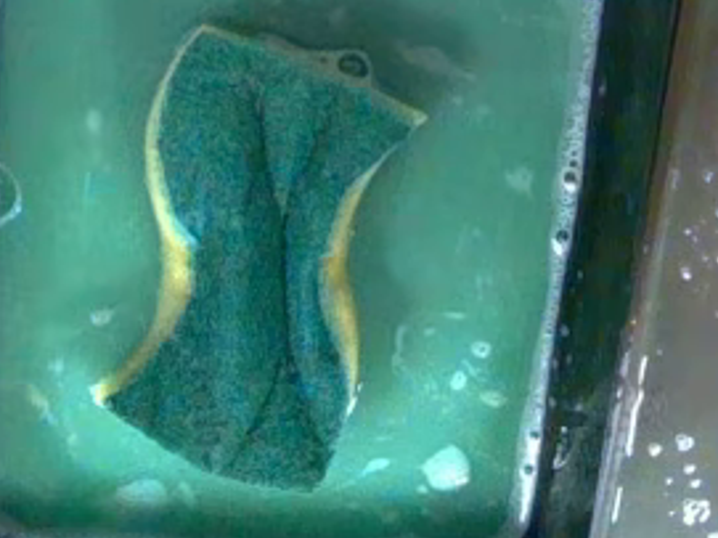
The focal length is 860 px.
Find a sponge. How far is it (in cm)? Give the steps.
Location: (274, 123)
Endpoints: (201, 465), (302, 50)
Apparent size = sqrt((302 - 201)**2 + (465 - 50)**2) = 427 px
True size ~ 11.7 cm
Distance = focal length * true size / apparent size = 860 * 11.7 / 427 = 23.6 cm
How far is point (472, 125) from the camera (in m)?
0.259
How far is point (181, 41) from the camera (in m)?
0.246
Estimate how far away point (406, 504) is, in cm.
27.6
